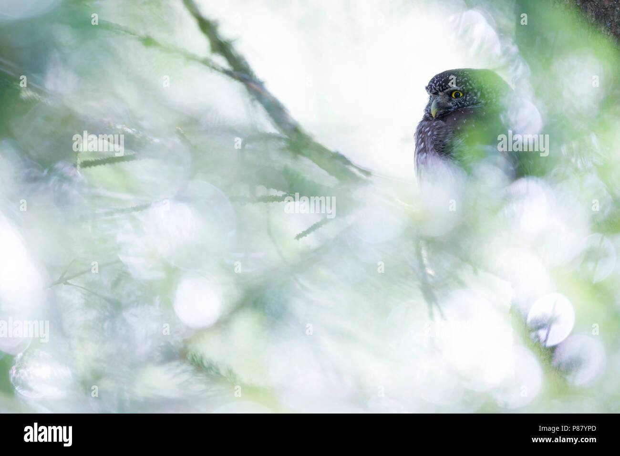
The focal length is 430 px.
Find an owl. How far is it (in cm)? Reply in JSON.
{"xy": [460, 118], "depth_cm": 31.4}
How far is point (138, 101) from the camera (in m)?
0.287
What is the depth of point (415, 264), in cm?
28.9
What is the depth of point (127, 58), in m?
0.289
